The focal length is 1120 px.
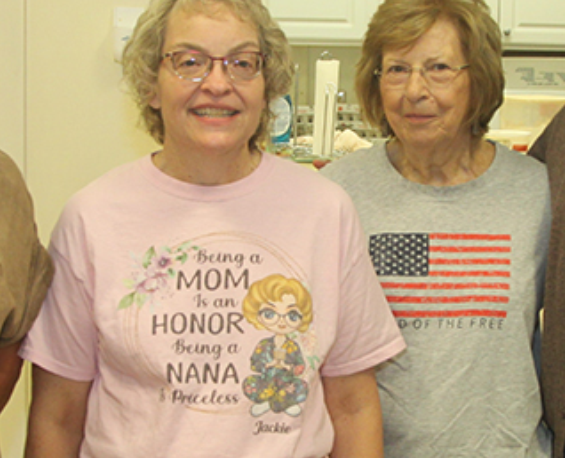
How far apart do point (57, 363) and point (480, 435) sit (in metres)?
0.65

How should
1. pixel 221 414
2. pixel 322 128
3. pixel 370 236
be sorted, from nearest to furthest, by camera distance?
pixel 221 414, pixel 370 236, pixel 322 128

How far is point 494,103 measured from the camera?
5.84 feet

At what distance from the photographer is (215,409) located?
4.84 feet

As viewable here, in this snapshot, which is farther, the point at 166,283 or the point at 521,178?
the point at 521,178

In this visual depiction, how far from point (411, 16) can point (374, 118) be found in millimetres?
198

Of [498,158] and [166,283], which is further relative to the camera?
[498,158]

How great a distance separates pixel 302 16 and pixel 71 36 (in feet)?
10.4

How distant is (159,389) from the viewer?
4.91 feet

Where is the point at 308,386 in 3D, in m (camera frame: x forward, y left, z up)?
(1.51, -0.04, -0.21)

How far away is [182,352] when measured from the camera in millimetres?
1485

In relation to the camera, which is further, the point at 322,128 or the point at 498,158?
the point at 322,128

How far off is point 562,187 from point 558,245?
0.33 feet

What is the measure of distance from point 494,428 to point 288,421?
389mm

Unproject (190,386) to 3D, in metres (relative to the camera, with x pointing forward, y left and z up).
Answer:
(1.48, 0.12, -0.21)

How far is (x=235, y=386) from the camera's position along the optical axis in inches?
58.3

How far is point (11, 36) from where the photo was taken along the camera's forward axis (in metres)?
2.26

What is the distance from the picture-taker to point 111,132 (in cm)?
229

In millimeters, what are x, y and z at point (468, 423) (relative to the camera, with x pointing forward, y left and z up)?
(1708, -286, -299)

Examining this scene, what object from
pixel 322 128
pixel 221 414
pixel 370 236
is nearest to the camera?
pixel 221 414

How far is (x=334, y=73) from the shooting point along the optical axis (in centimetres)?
348

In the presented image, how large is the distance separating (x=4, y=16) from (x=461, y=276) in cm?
111

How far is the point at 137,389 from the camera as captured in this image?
1.51m
